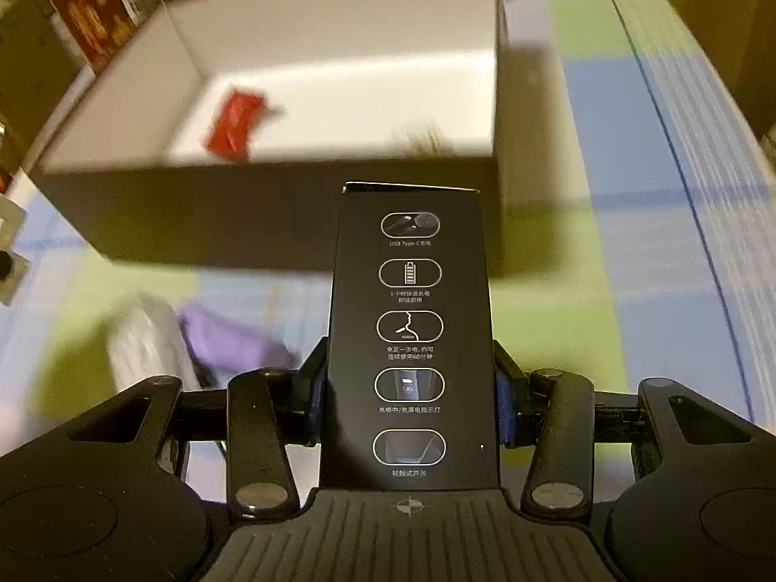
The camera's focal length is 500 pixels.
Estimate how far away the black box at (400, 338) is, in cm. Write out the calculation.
Real span ≈ 3.5 cm
Endpoints: (329, 335), (491, 342)
Apparent span = √((491 - 329)² + (342 - 335)²) = 162 px
Depth = focal length · real span / apparent span = 500 · 3.5 / 162 = 10.8 cm
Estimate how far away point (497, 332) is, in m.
0.30
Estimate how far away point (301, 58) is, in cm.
48.5
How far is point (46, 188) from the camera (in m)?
0.31
